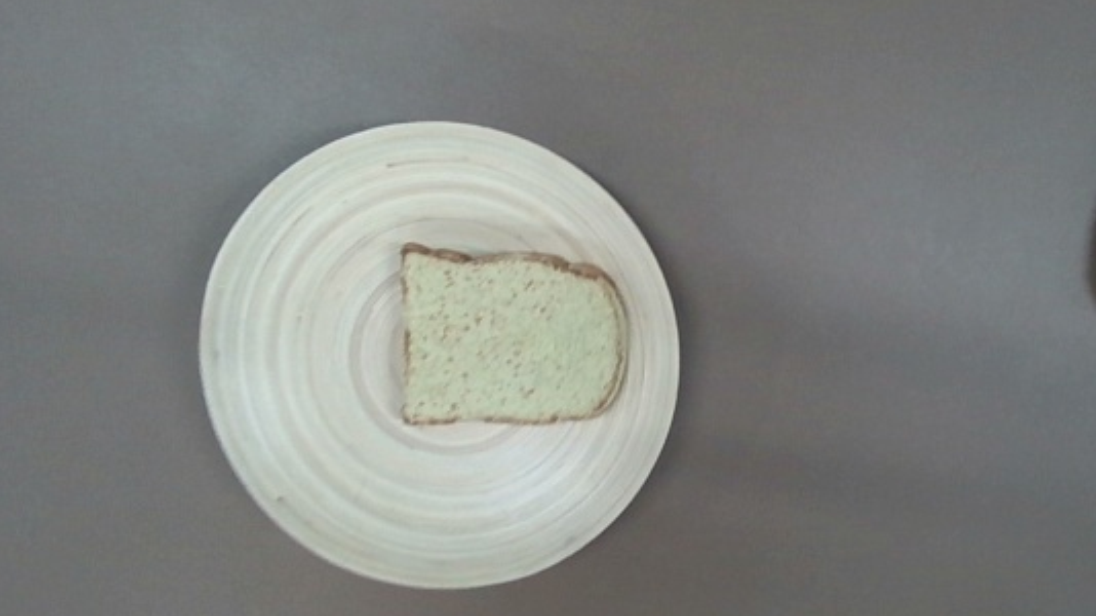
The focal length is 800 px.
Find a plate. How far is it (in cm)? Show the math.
Pixel: (458, 504)
Edge pixels: (200, 355), (678, 355)
Size in pixels = 678 - 200 = 478 px
True size: about 30.4 cm
Depth = focal length * true size / size in pixels = 800 * 30.4 / 478 = 50.9 cm
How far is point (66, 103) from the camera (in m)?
0.49
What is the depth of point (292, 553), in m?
0.57
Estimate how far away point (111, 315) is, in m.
0.52
